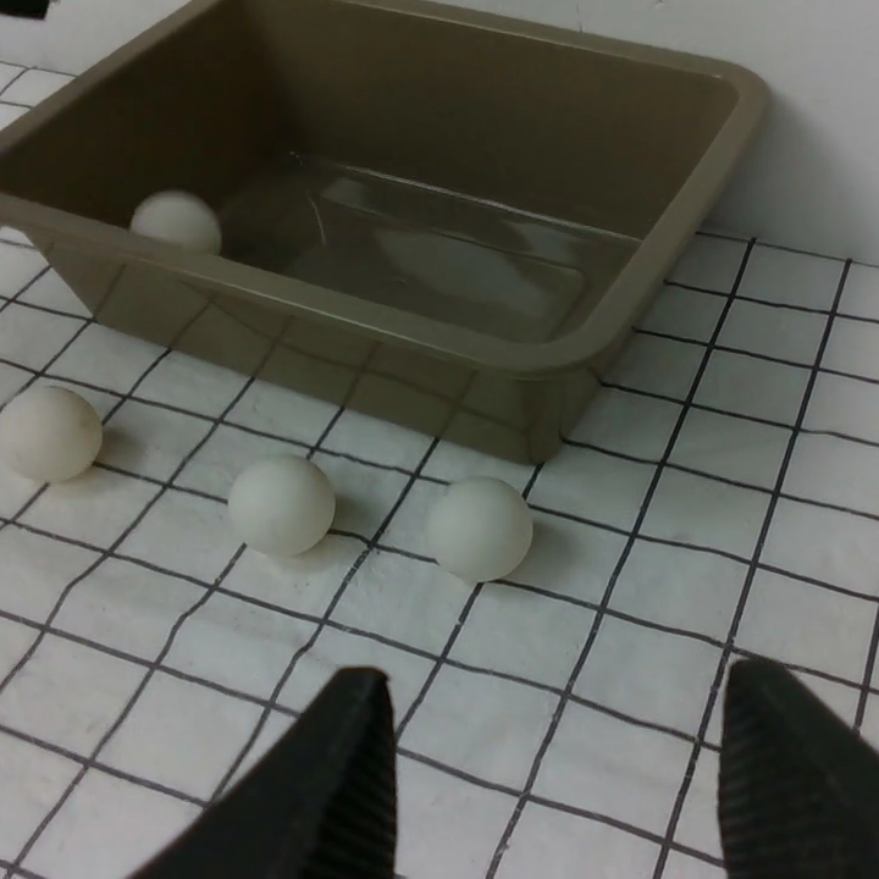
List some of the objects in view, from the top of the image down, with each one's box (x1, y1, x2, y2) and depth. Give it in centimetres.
- white ball: [131, 190, 221, 254], 46.7 cm
- white ball: [228, 455, 336, 557], 37.4 cm
- white ball: [426, 477, 534, 582], 36.7 cm

